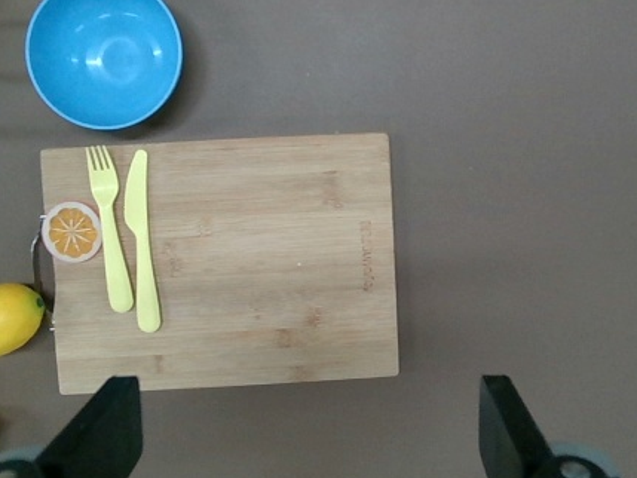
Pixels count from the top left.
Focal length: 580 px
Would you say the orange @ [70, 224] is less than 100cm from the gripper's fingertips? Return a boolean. true
